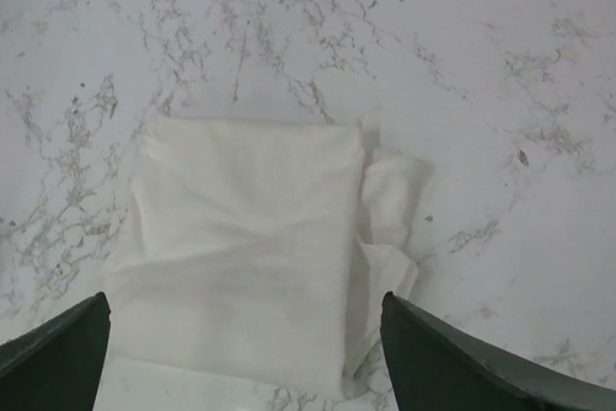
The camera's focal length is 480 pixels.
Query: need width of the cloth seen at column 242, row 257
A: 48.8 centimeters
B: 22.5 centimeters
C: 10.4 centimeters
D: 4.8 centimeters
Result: B
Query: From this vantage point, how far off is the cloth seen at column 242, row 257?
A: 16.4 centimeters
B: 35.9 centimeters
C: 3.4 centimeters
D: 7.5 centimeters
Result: B
